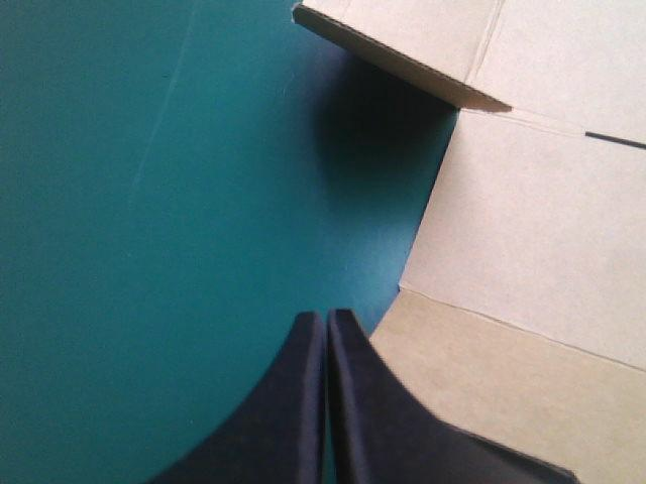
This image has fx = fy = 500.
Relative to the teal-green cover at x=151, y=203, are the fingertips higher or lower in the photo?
lower
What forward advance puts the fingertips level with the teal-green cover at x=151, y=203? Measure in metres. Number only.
0.143
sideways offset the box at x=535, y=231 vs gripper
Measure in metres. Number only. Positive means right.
+0.094
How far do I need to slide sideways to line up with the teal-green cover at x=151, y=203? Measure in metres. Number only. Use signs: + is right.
-0.086
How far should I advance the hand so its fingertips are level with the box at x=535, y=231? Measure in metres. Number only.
0.101
